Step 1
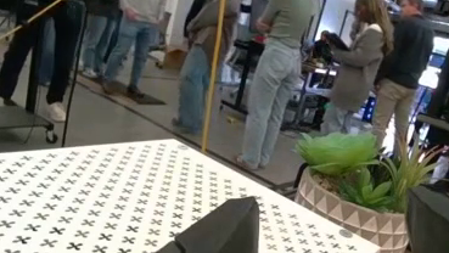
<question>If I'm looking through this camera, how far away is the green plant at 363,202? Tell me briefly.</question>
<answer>Roughly 36.4 cm.</answer>
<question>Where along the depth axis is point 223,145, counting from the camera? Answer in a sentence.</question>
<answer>It's 312.0 cm away.</answer>
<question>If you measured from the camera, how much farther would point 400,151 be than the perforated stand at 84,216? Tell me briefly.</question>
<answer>17.2 cm.</answer>
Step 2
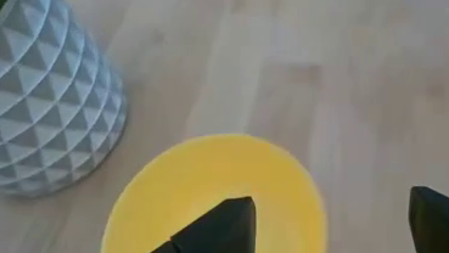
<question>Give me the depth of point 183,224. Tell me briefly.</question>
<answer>About 25.3 cm from the camera.</answer>
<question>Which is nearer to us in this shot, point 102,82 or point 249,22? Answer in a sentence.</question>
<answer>I'd say point 102,82.</answer>
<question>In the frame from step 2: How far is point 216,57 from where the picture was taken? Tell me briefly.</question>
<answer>Close to 32.9 cm.</answer>
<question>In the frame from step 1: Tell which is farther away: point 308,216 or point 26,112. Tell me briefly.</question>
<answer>point 26,112</answer>
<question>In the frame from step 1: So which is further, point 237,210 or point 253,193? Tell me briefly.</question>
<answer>Point 253,193.</answer>
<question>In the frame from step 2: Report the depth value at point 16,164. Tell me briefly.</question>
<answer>25.5 cm or so.</answer>
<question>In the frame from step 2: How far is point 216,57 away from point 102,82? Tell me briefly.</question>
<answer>Straight line: 9.2 cm.</answer>
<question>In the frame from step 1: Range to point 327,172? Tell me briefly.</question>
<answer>Roughly 39.3 cm from the viewpoint.</answer>
